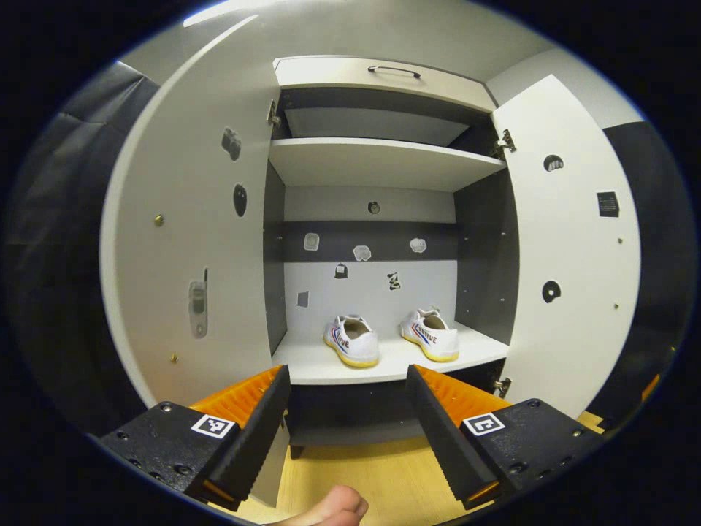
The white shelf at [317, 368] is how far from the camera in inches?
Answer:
Roughly 14.0 in
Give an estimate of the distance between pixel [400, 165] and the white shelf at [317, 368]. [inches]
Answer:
Roughly 18.5 in
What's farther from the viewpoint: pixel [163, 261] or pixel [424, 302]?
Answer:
Pixel [424, 302]
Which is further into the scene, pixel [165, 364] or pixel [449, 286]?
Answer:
Pixel [449, 286]
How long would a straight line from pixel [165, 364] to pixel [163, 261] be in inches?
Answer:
Roughly 2.7 in
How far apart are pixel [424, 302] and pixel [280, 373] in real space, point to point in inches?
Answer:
Roughly 20.7 in
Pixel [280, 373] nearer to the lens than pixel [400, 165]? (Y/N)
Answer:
Y
